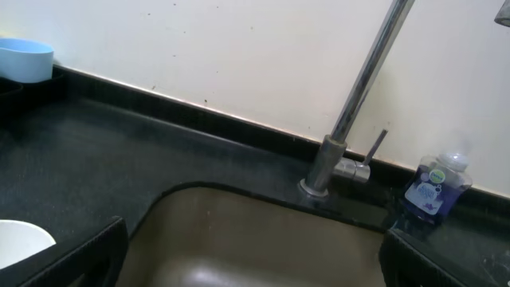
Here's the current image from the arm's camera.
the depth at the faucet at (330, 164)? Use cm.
It's about 42 centimeters away.
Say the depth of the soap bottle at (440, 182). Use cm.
Depth: 46 centimeters.
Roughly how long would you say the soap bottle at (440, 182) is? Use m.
I make the soap bottle at (440, 182) about 0.13 meters.
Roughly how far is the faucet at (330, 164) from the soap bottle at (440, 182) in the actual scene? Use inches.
~9 inches
